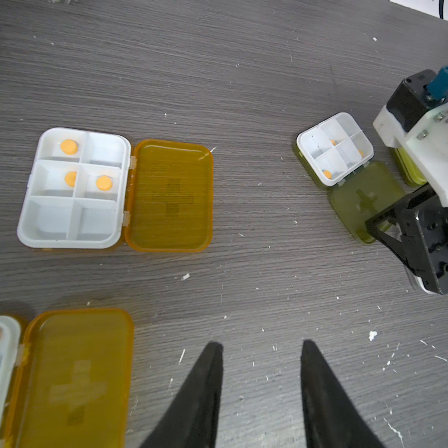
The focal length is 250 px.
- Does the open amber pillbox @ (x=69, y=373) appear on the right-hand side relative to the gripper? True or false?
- false
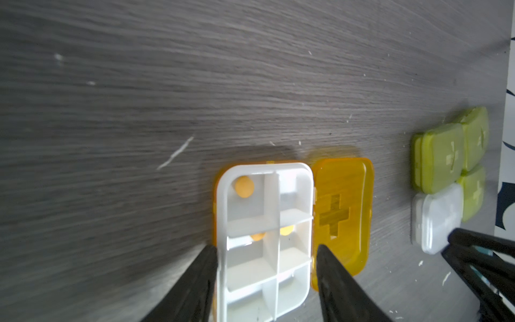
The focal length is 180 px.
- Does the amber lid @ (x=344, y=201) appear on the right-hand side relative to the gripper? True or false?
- true
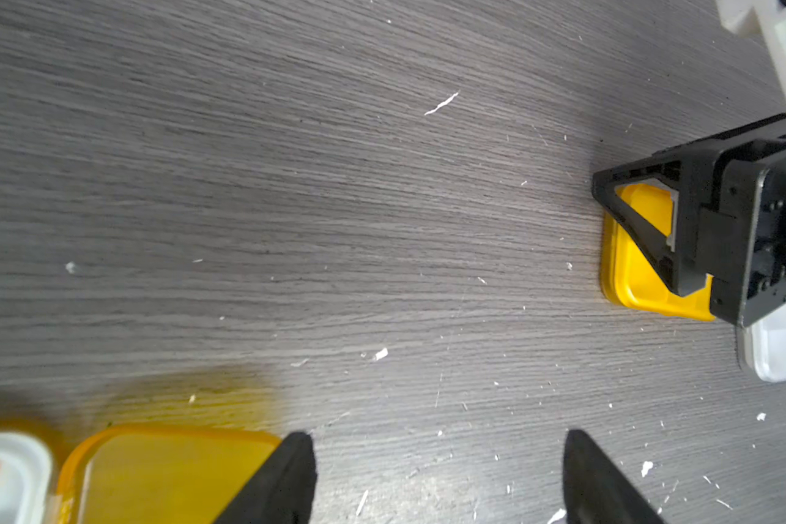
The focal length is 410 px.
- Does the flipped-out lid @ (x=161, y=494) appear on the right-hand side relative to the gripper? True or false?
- false
